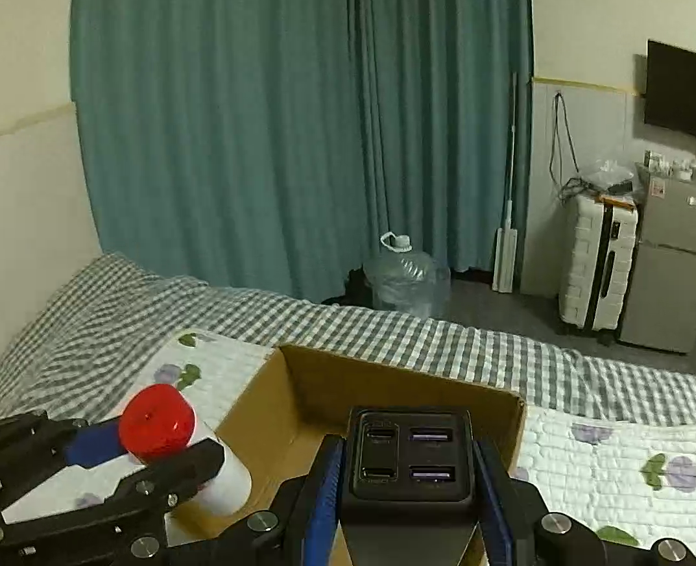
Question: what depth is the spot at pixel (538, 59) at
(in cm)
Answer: 161.6 cm

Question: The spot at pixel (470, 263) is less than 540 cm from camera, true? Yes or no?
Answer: yes

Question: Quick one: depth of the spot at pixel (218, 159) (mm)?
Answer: 1355 mm

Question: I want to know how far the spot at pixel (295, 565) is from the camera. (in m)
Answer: 0.061 m

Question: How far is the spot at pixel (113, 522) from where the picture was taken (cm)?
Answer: 9.1 cm

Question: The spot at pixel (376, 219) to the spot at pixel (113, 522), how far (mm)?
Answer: 2344 mm

